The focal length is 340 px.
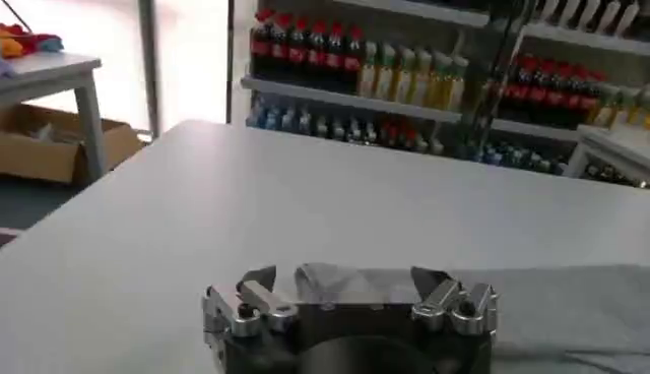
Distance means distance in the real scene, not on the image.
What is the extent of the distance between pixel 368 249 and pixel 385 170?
0.231 metres

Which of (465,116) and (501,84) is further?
(465,116)

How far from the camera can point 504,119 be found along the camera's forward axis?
1.359 m

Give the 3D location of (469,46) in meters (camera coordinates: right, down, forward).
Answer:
(0.679, -0.686, 1.573)

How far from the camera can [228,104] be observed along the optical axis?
1270 mm

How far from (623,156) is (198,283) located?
1315 millimetres

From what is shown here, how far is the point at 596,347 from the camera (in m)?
0.284

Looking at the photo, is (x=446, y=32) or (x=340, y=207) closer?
(x=340, y=207)

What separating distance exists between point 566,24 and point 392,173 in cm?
123.0

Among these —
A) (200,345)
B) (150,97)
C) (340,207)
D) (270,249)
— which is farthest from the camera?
(150,97)

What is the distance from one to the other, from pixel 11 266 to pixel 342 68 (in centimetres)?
122.0

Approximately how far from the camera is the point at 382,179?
529 millimetres

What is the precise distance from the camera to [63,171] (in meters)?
1.634

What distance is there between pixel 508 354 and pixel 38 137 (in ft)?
7.685

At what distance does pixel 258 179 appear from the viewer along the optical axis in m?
0.465

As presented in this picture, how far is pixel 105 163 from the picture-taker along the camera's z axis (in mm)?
1109

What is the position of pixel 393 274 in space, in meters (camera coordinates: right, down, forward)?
(0.066, 0.081, 0.326)

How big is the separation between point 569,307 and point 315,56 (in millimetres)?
1183

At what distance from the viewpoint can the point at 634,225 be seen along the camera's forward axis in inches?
20.66

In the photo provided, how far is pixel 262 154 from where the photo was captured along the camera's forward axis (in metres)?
0.540

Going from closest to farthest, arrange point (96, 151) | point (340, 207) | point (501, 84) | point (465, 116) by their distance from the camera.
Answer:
point (340, 207) < point (96, 151) < point (501, 84) < point (465, 116)

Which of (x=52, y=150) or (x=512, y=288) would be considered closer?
(x=512, y=288)

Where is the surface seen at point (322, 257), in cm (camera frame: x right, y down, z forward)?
(-0.4, 6.6, 33.8)
